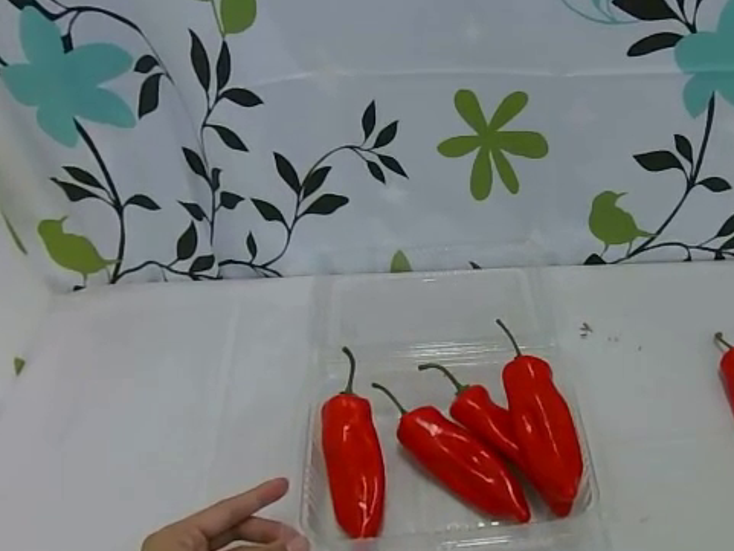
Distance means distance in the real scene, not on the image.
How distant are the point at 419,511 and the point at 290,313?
0.254 meters

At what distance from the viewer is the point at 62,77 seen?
629 mm

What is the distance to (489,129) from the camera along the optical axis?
25.71 inches

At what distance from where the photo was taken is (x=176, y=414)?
67.0cm

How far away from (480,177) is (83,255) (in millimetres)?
403

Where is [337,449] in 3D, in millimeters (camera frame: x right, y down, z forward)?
(-20, 145, 579)

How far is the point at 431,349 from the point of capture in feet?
2.190

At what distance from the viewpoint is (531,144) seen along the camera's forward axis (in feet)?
2.169

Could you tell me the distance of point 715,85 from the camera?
0.593 metres

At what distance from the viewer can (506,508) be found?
0.546 metres

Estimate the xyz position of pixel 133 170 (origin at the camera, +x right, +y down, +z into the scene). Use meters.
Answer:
(-0.211, -0.108, 0.704)

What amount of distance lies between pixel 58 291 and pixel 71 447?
0.663 feet

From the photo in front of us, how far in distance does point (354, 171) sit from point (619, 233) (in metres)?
0.275

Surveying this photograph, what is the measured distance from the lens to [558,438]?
1.765ft

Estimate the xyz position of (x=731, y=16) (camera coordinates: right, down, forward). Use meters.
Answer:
(0.292, -0.231, 0.544)

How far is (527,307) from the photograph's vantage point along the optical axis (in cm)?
71.9
